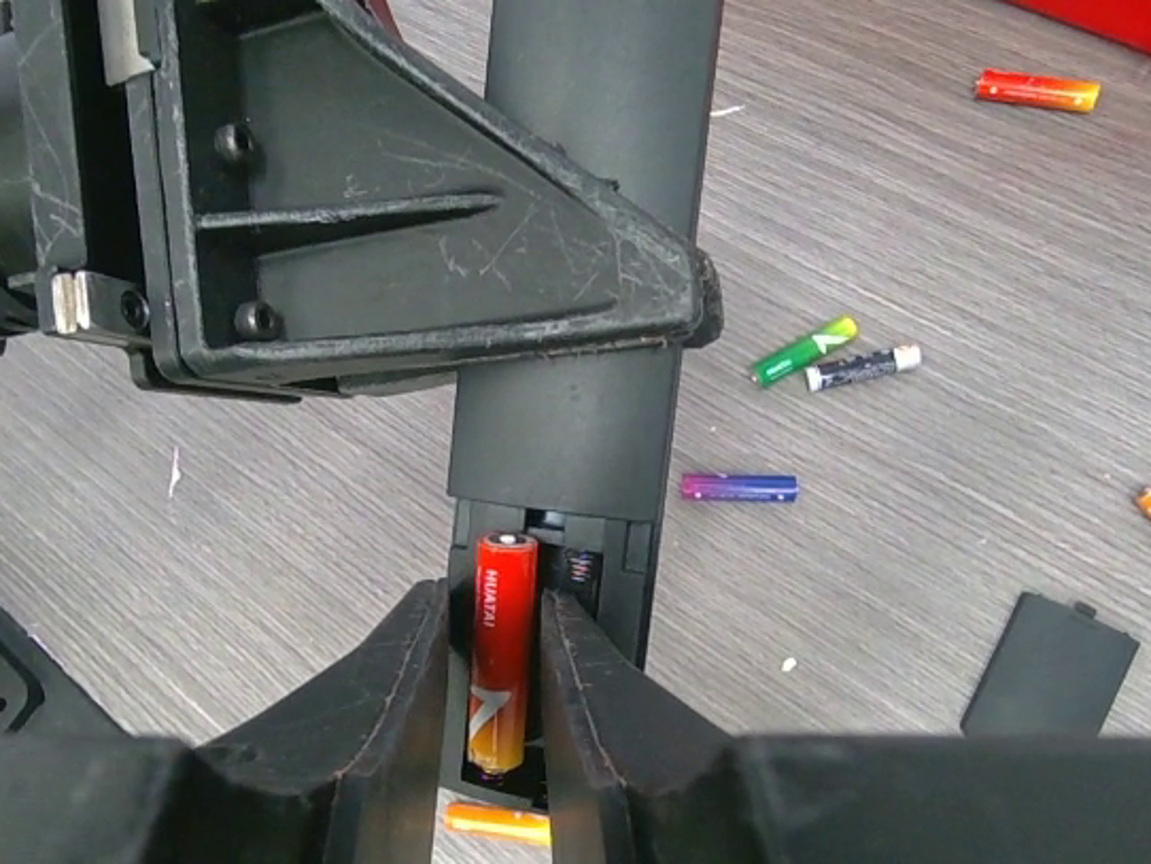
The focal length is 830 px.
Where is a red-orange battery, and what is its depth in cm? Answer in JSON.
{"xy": [506, 557], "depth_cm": 13.8}
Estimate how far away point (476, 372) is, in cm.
14.3
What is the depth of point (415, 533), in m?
0.348
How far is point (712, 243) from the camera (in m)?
0.349
